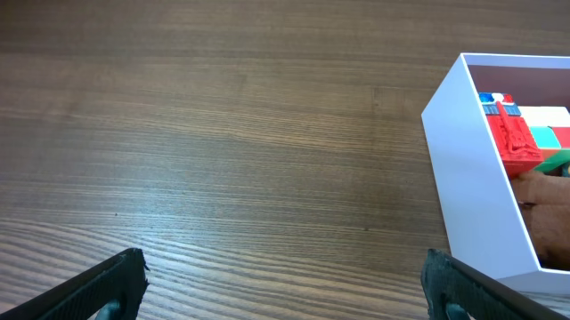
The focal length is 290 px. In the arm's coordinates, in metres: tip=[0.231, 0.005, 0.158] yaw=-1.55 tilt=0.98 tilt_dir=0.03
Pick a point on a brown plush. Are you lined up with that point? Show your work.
Brown plush: pixel (541, 190)
Going straight down, the gripper lands at: (285, 301)
Offset right in the image ≈ 0.205 m
Offset up in the image ≈ 0.078 m
Image right, in the arm's axes = (cos(yaw), sin(yaw)) = (cos(-1.55), sin(-1.55)) = (0.021, -1.000)
Image up, in the arm's axes = (-sin(yaw), cos(yaw)) = (1.000, 0.021)
Move = offset right * image right + offset up * image up = 0.205 * (0.021, -1.000) + 0.078 * (1.000, 0.021) = (0.082, -0.203) m
Target = tip + move = (0.231, 0.005) + (0.082, -0.203) = (0.313, -0.198) m
Distance to move = sqrt(0.082^2 + (-0.203)^2) = 0.219 m
Lined up (within 0.02 m)? 0.219 >= 0.02, so no
